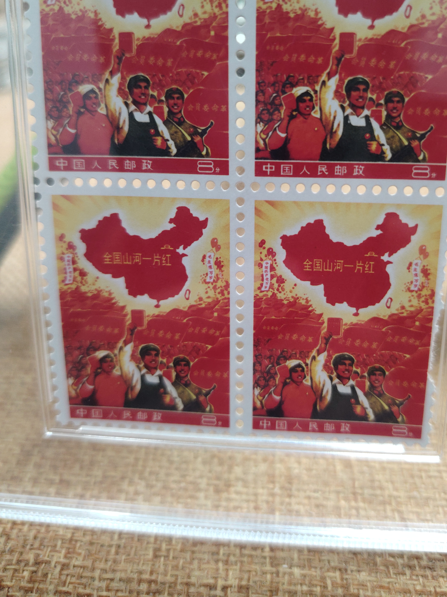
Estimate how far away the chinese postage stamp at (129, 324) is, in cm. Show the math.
Edge pixels: (139, 197), (139, 421)
Actual span ≈ 3.5 cm
Span in pixels = 421 - 197 = 224 px
Focal length ≈ 490 px
Distance from the camera = focal length × actual span / span in pixels = 490 × 3.5 / 224 = 7.7 cm
